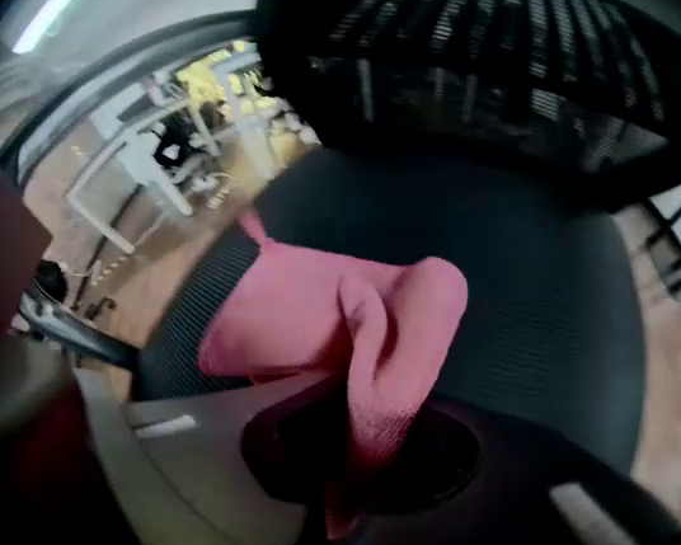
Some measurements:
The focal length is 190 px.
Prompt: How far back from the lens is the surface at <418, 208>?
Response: Approximately 0.15 m.

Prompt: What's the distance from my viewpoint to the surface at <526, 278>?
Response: Around 0.10 m.

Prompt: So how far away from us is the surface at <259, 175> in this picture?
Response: That's 1.20 m.

